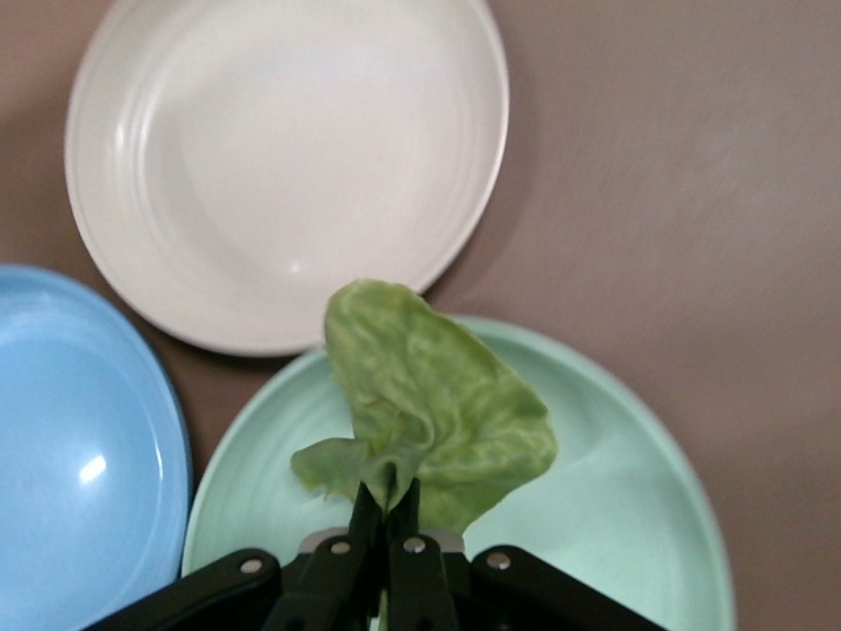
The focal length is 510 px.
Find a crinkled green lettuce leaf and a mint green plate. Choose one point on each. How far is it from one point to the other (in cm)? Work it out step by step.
Crinkled green lettuce leaf: at (444, 417), depth ≈ 14.7 cm
Mint green plate: at (618, 515), depth ≈ 19.7 cm
Gap in the image plane ≈ 8.5 cm
Depth gap = 19.7 − 14.7 = 5.0 cm
Distance = √(gap in the image plane² + depth gap²) = √(8.5² + 5.0²) = 9.9 cm
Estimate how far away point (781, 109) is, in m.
0.215
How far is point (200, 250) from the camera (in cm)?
23.9
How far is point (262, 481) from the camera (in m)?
0.222
